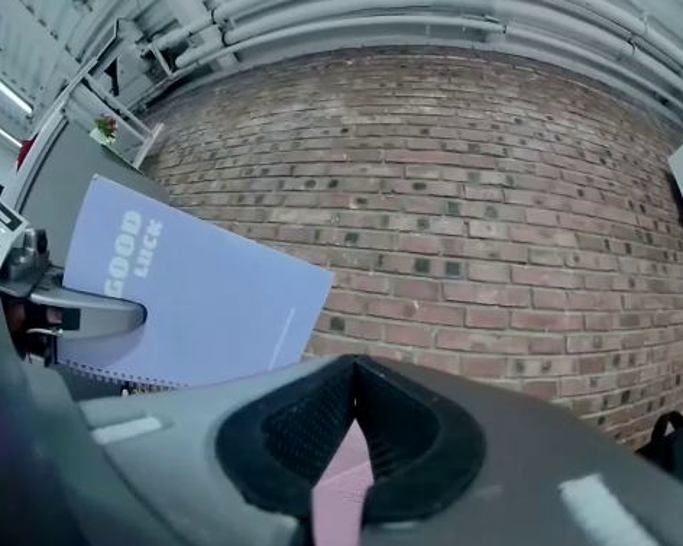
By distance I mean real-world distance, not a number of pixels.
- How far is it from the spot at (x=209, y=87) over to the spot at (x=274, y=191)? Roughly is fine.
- 128cm
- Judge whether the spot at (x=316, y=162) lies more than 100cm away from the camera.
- no
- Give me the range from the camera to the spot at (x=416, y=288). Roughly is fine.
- 53cm
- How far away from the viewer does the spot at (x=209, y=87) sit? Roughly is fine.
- 109cm
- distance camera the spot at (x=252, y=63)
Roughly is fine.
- 104cm
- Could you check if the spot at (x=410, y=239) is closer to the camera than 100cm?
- yes
